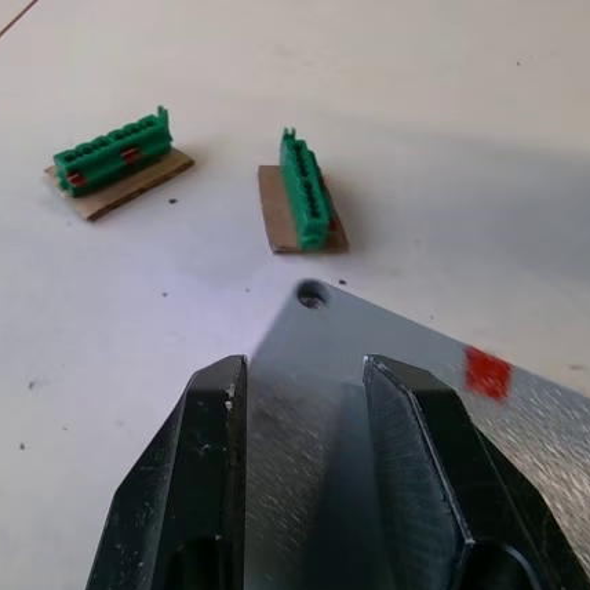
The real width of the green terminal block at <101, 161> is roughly 1.5 centimeters.
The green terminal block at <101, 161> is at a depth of 18.3 centimeters.
